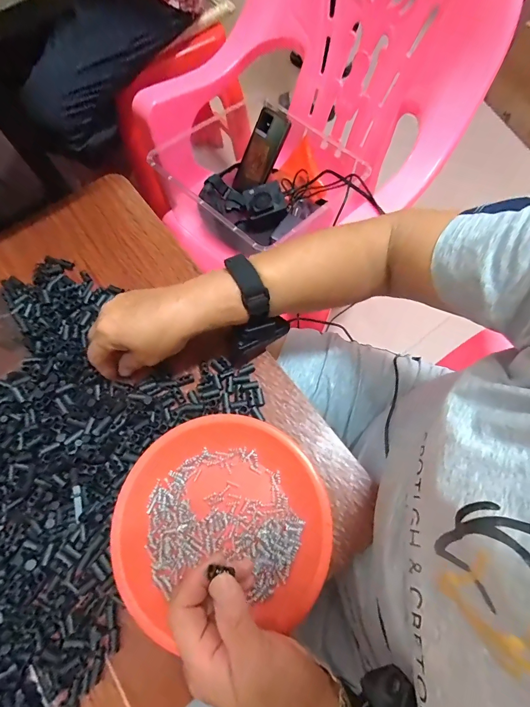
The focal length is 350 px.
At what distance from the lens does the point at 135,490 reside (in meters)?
0.336

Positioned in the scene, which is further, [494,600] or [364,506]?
[364,506]

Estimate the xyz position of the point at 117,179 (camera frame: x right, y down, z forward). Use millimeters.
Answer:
(-214, -252, 506)

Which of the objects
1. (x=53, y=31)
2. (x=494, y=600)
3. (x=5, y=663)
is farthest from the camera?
(x=53, y=31)

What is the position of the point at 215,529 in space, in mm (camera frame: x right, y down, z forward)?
(-47, 168, 335)

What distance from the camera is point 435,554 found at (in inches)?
8.75

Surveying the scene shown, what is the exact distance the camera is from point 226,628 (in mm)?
218

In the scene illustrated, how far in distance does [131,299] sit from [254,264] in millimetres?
124

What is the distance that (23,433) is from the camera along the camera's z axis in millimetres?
358

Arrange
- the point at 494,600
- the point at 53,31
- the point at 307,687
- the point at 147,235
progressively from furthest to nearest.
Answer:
the point at 53,31
the point at 147,235
the point at 307,687
the point at 494,600

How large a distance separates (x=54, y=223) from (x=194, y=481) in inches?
15.76

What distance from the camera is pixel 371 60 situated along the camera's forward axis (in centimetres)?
60.8

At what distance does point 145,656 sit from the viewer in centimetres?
30.8

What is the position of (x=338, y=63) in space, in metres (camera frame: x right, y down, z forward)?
(0.137, -0.536, 0.645)

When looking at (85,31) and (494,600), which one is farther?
(85,31)

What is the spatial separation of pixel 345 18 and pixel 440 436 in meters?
0.727

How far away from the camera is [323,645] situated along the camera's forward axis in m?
0.384

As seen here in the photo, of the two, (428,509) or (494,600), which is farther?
(428,509)

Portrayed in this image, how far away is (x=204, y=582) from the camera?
240mm

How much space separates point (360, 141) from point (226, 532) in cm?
73.7

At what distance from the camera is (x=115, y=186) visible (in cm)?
50.2

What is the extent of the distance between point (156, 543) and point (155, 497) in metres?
0.041

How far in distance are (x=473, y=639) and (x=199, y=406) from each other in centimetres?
27.6
